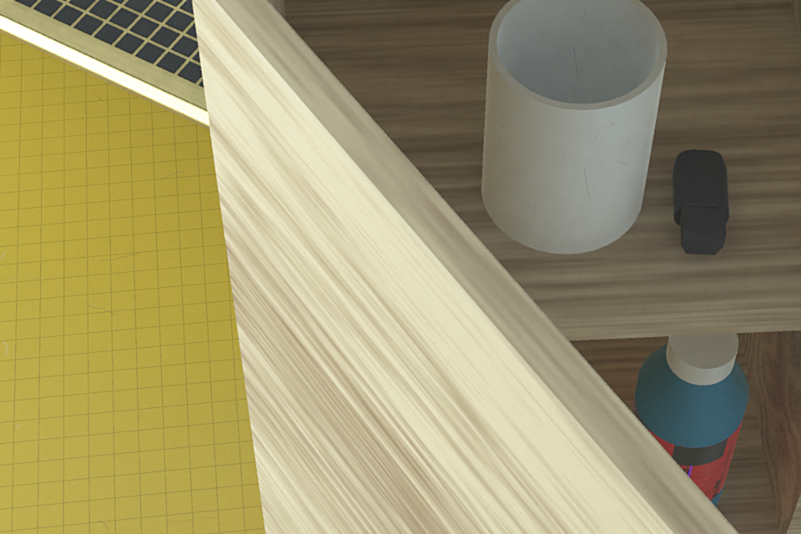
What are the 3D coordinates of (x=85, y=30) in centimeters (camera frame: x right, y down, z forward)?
(-23.6, -17.7, 134.2)

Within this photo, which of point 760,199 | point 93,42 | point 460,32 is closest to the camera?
point 760,199

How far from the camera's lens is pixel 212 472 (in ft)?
3.710

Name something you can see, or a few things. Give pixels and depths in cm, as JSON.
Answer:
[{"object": "plug", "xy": [701, 200], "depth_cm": 70.8}]

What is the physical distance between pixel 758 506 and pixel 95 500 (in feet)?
1.451

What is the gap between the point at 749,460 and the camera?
886 millimetres

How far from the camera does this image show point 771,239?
717 mm

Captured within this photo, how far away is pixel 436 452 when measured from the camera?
53.6 centimetres

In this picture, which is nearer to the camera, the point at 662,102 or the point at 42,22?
the point at 662,102

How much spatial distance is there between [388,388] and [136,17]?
2.809 ft

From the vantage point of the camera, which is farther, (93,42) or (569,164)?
(93,42)

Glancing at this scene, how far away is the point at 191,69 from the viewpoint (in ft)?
4.324

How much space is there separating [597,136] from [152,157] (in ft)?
2.222

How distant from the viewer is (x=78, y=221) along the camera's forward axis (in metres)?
1.251

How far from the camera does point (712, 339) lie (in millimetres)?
782

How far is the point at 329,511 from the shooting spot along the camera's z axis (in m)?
0.684

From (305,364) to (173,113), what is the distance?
0.720 metres

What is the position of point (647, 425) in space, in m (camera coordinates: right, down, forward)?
(0.112, 0.072, 0.812)
